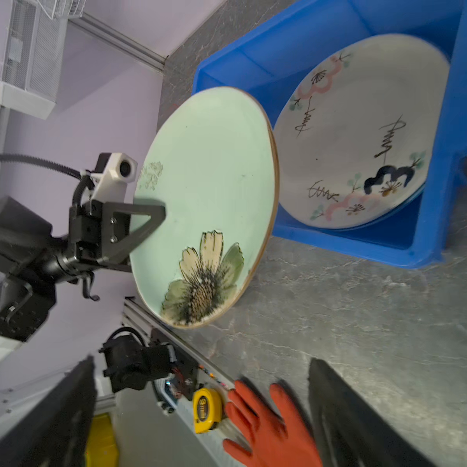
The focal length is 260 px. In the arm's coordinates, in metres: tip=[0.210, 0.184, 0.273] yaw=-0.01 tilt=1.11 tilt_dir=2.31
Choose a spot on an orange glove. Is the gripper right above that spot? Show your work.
Orange glove: at (281, 443)
Where the gripper would land: (424, 324)
Gap right in the picture ≈ -0.165 m
Gap up in the picture ≈ -0.145 m
Picture right, in the arm's axes = (cos(yaw), sin(yaw)) = (cos(-0.01), sin(-0.01)) = (1.000, -0.010)
Picture up, in the arm's axes = (-sin(yaw), cos(yaw)) = (0.010, 1.000)
Move = gap right × picture right + gap up × picture up = -0.165 × (1.000, -0.010) + (-0.145) × (0.010, 1.000) = (-0.166, -0.143) m
New position = tip + move = (0.210, 0.184) + (-0.166, -0.143) = (0.044, 0.041) m
Distance to move = √((-0.166)² + (-0.143)²) = 0.219 m
Lined up (within 0.02 m)? 0.219 ≥ 0.02, so no
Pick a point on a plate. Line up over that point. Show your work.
Plate: at (357, 122)
Where the gripper would land: (424, 324)
Gap right in the picture ≈ -0.016 m
Gap up in the picture ≈ 0.197 m
Picture right, in the arm's axes = (cos(yaw), sin(yaw)) = (cos(-0.01), sin(-0.01)) = (1.000, -0.010)
Picture up, in the arm's axes = (-sin(yaw), cos(yaw)) = (0.010, 1.000)
Move = gap right × picture right + gap up × picture up = -0.016 × (1.000, -0.010) + 0.197 × (0.010, 1.000) = (-0.014, 0.197) m
New position = tip + move = (0.210, 0.184) + (-0.014, 0.197) = (0.196, 0.381) m
Distance to move = √((-0.014)² + 0.197²) = 0.197 m
Lined up already (within 0.02 m)? 0.197 ≥ 0.02, so no
